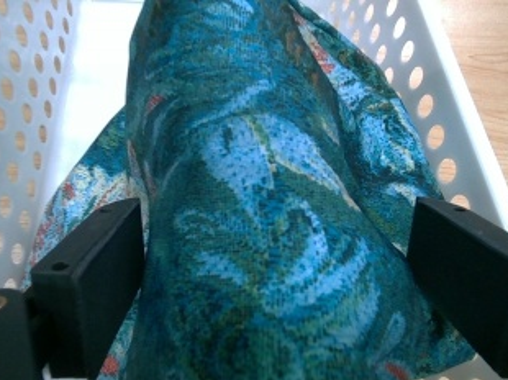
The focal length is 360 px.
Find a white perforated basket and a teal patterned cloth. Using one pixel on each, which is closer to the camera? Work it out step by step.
White perforated basket: at (12, 100), depth: about 13.6 cm
Teal patterned cloth: at (259, 144), depth: about 6.9 cm
Comparison: 6.9 < 13.6
Closer to the camera: teal patterned cloth
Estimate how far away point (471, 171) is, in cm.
11.2
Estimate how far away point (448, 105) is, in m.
0.123
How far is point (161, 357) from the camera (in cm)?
6.9
